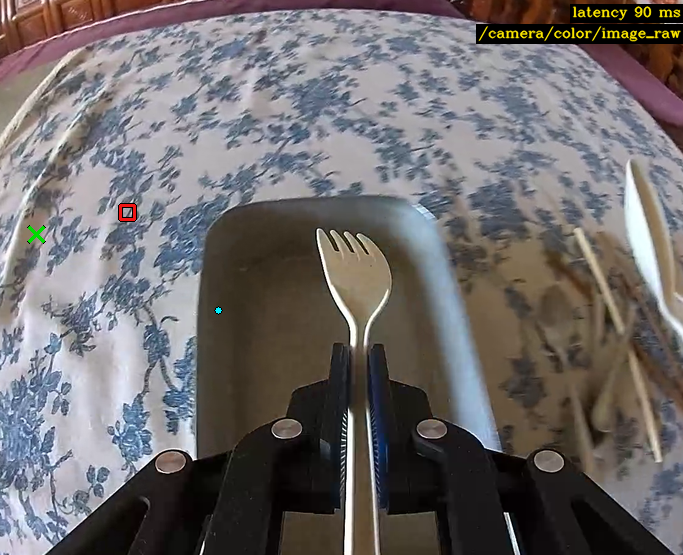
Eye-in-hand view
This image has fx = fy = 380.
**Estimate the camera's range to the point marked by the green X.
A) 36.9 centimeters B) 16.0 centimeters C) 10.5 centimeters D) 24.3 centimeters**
D

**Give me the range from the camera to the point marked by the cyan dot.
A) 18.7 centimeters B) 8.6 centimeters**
A

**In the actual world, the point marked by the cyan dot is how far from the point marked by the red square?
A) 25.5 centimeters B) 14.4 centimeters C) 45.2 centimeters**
B

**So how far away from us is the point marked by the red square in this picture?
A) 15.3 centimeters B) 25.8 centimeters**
B

